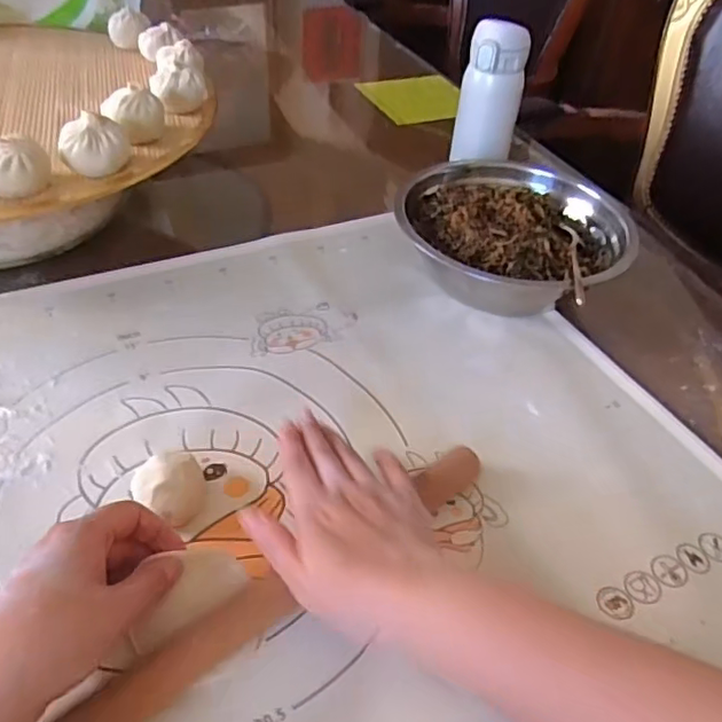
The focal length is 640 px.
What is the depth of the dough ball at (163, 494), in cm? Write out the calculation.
Edges: (136, 468), (199, 511)
True size ≈ 4.7 cm
Size in the image = sqrt((199 - 136)^2 + (511 - 468)^2) = 76 px
Depth = focal length * true size / size in the image = 640 * 4.7 / 76 = 39.6 cm
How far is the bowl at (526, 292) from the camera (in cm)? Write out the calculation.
Edges: (402, 231), (637, 231)
True size ≈ 21.4 cm
Size in the image = 637 - 402 = 235 px
Depth = focal length * true size / size in the image = 640 * 21.4 / 235 = 58.3 cm
